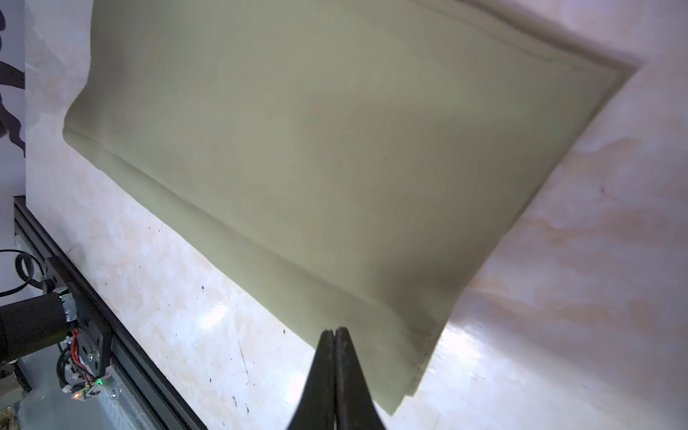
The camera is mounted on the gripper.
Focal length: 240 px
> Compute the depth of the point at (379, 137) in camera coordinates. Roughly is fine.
12 cm
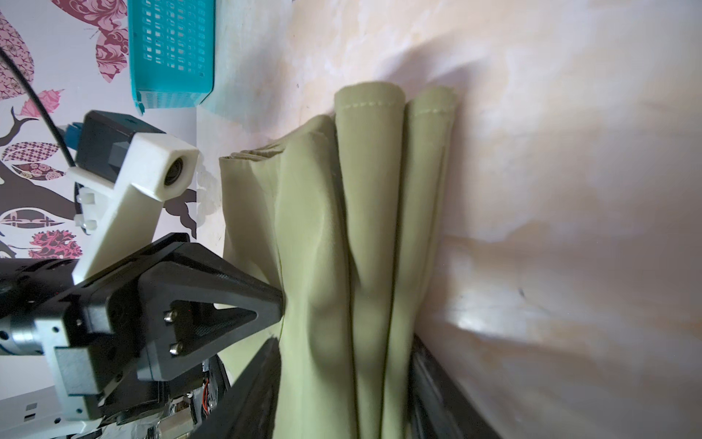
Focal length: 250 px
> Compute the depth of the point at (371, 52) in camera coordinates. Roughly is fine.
11 cm
